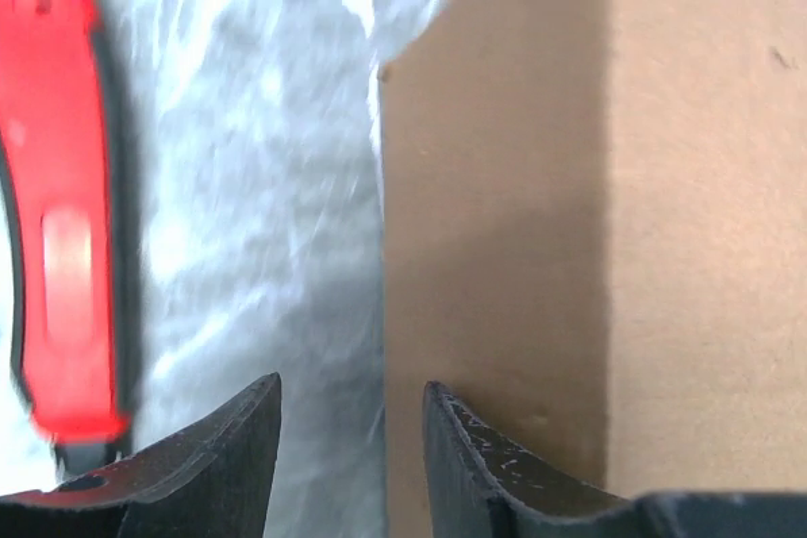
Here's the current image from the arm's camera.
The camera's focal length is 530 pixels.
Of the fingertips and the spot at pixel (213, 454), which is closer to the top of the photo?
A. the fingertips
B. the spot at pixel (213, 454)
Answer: A
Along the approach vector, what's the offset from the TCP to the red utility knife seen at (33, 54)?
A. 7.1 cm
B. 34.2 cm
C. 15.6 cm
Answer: A
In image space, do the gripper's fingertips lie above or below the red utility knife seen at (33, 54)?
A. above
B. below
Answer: B
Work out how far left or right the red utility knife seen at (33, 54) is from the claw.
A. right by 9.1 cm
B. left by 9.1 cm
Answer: B
